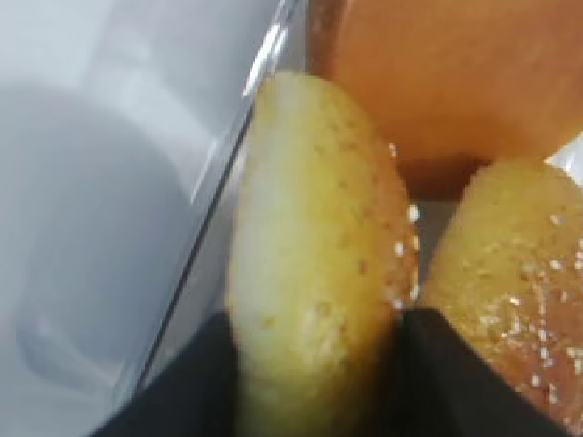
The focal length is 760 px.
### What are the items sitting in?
A clear-walled container

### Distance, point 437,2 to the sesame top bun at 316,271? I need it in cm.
around 9.3 centimeters

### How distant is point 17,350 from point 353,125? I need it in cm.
around 12.7 centimeters

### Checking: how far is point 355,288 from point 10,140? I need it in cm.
around 13.1 centimeters

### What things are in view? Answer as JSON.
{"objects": ["seed-topped golden bun", "seed-topped browned bun", "smooth orange-brown item", "clear container wall", "dark gripper fingers"]}

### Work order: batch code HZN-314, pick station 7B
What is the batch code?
The batch code is HZN-314.

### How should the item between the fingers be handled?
Grip it gently so that it isn't crushed and its seeds don't come off.

